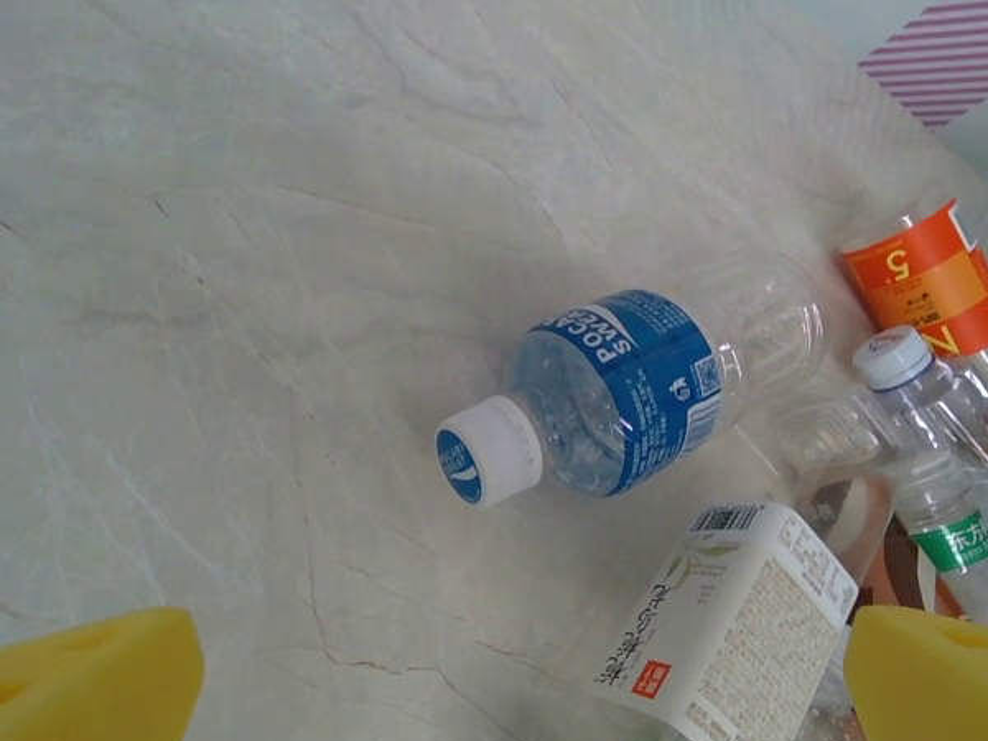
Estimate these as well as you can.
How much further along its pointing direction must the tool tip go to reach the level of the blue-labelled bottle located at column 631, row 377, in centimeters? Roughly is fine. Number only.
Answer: 11
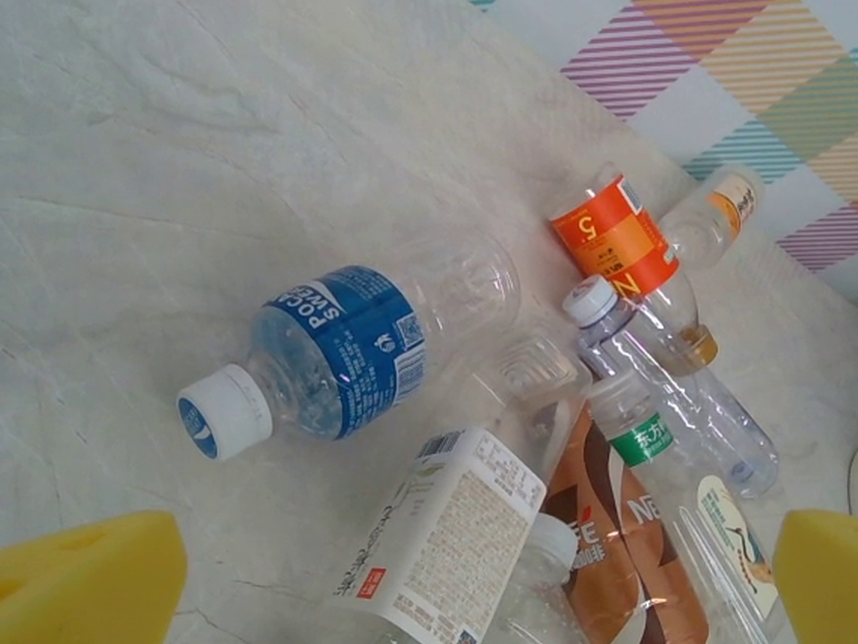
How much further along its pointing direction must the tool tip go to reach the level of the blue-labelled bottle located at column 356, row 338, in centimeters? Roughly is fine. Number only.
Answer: 13
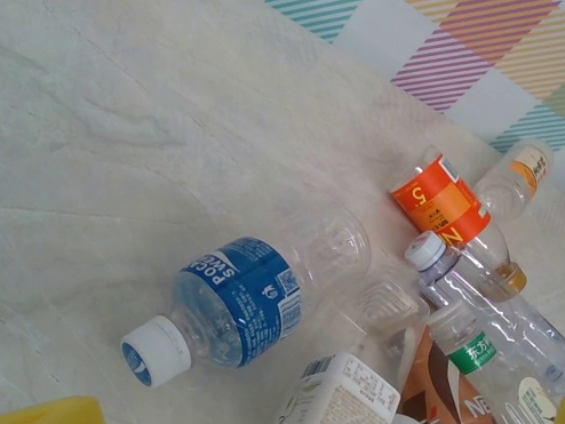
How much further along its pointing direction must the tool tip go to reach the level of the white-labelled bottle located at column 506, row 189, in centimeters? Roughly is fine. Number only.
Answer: 39
